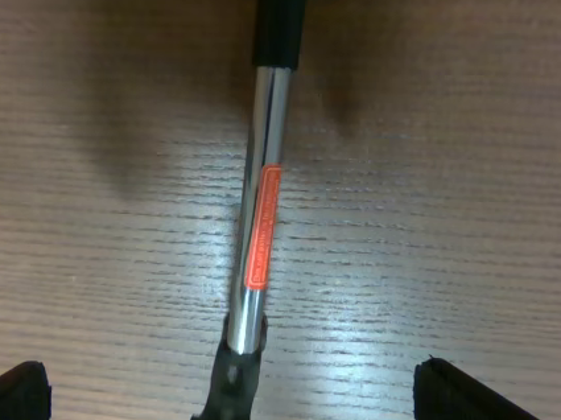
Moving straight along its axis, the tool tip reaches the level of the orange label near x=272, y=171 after 39 mm.
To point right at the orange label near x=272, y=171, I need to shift 8 mm right and 36 mm up.
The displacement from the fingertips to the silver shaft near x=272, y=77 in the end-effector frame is 8 mm right, 59 mm up and 45 mm forward.
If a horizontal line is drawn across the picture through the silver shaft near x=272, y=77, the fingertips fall below it.
